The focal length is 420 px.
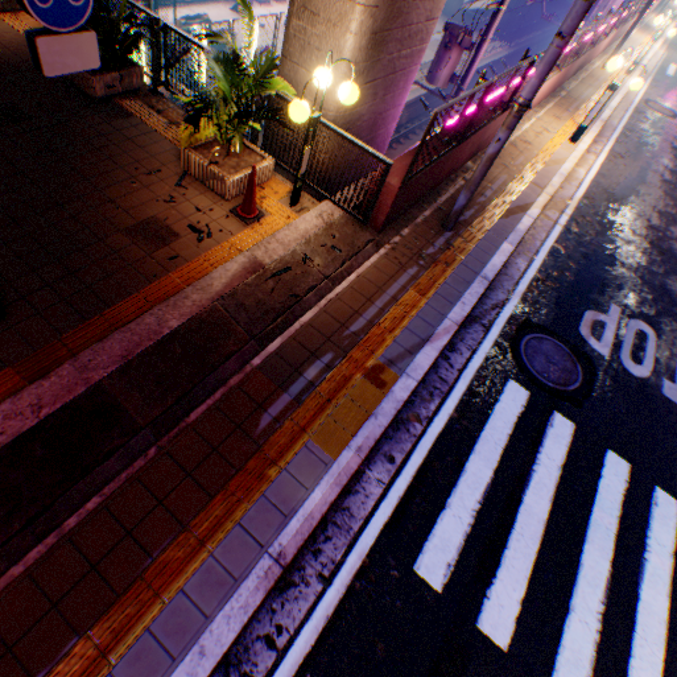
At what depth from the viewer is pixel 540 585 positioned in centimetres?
489

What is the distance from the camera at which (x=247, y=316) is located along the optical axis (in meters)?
5.37

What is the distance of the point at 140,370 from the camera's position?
4495mm

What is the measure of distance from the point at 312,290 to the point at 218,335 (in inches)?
65.3

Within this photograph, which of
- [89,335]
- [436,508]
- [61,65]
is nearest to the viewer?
[61,65]

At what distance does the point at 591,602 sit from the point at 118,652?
15.5ft

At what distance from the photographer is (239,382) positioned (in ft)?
16.3

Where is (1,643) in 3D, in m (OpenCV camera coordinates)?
(-2.54, 2.28, 3.20)

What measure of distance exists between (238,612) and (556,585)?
3449 millimetres

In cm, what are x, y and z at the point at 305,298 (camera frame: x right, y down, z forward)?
(-48, -58, 592)

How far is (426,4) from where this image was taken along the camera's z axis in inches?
271

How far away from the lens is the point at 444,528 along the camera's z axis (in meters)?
4.92

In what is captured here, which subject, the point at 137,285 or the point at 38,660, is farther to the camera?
the point at 137,285

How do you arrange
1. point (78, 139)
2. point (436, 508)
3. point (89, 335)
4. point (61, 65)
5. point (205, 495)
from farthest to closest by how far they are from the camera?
1. point (78, 139)
2. point (436, 508)
3. point (89, 335)
4. point (205, 495)
5. point (61, 65)

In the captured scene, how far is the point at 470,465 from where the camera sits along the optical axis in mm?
5479

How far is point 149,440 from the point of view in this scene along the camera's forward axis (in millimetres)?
4298

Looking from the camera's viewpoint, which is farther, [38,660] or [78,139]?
[78,139]

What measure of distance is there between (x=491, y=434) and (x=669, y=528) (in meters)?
2.45

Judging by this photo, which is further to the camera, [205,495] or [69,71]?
[205,495]

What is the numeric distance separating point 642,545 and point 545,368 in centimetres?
247

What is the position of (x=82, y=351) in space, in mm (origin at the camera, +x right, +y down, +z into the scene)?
(-2767, 133, 4415)

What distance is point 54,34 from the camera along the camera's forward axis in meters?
3.06

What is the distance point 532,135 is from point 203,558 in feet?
42.3
